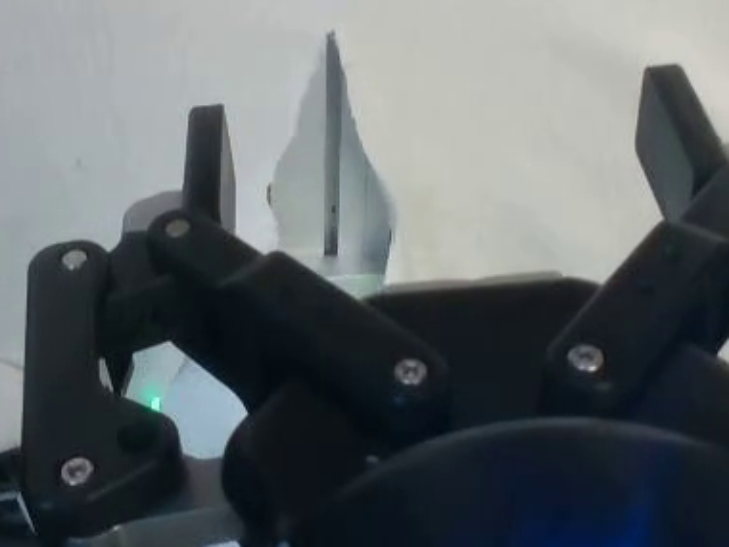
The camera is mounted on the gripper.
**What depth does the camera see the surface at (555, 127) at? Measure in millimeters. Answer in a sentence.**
The surface at (555, 127) lies at roughly 662 mm from the camera.

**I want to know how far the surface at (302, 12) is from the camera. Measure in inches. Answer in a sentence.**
The surface at (302, 12) lies at roughly 23.1 in from the camera.

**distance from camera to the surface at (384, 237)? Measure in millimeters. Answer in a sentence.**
The estimated depth of the surface at (384, 237) from the camera is 696 mm.

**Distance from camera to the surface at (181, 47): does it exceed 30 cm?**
Yes.

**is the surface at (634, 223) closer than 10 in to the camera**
No.

